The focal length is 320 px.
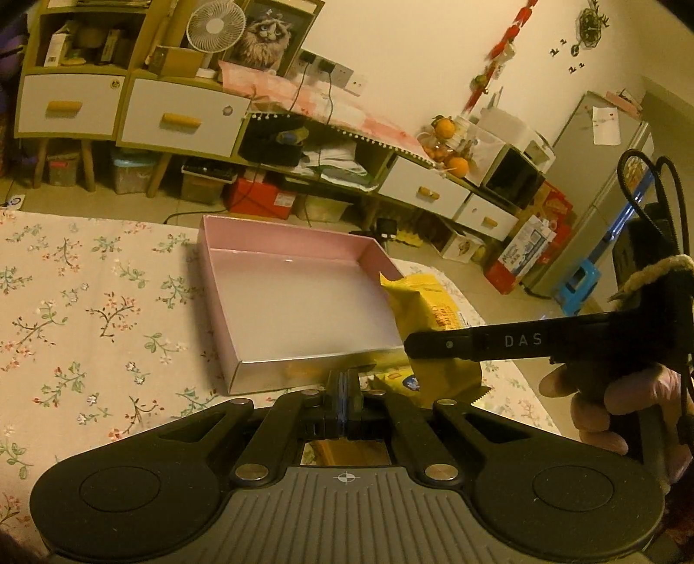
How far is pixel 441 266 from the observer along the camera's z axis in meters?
1.542

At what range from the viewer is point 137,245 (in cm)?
30.9

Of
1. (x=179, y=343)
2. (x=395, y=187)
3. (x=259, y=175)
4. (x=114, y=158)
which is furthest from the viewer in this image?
(x=395, y=187)

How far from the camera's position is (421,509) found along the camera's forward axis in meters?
0.049

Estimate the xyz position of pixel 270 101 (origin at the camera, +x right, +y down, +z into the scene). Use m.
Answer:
(-0.230, -0.592, 0.813)

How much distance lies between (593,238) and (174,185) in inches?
97.90

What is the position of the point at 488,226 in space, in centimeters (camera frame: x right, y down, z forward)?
(73.9, -39.2, 156.9)

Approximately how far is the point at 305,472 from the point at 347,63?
1384 mm

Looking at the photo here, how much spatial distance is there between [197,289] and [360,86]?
122.1 cm

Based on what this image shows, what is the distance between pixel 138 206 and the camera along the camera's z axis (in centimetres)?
84.3

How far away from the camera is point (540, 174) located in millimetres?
1418

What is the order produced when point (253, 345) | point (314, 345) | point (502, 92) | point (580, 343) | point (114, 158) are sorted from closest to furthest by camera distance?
point (580, 343)
point (253, 345)
point (314, 345)
point (114, 158)
point (502, 92)

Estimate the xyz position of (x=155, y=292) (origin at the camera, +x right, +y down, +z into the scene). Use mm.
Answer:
(-191, -8, 281)

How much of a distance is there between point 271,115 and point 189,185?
0.359 metres

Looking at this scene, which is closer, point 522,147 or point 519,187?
point 522,147

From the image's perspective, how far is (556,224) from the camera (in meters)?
1.545

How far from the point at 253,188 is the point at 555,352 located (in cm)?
106.0

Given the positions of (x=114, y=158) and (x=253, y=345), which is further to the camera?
(x=114, y=158)

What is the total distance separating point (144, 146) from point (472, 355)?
1017 mm

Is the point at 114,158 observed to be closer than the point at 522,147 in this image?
Yes

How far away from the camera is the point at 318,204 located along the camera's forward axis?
1.196 meters

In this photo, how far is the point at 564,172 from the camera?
1653 millimetres

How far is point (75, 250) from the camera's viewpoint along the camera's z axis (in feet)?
0.837
